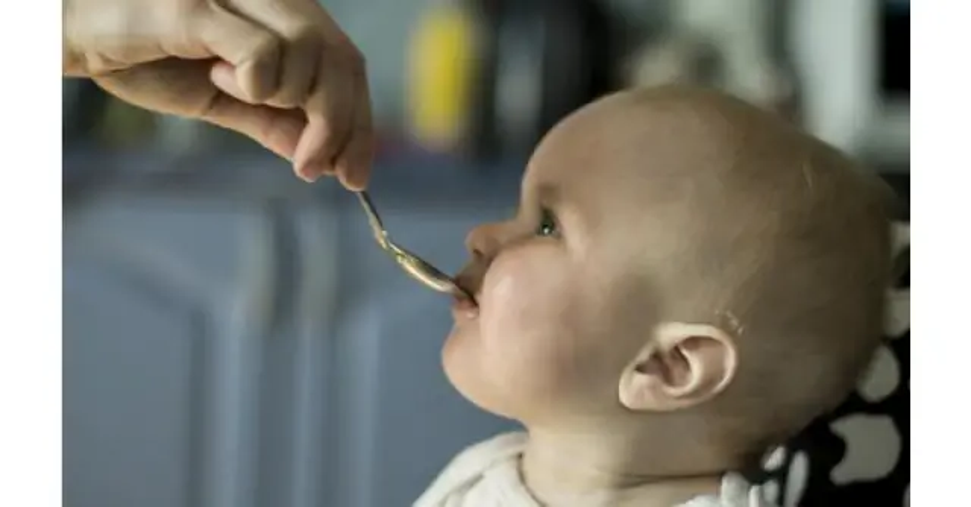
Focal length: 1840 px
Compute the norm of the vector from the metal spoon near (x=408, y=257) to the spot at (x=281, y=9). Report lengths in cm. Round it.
9 cm
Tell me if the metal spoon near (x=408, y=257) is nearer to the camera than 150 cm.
yes
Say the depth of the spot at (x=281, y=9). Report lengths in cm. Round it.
60 cm
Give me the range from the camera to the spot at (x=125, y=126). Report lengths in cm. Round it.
64 cm
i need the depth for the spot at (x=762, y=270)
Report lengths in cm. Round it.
57 cm
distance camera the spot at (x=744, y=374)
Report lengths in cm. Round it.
58 cm
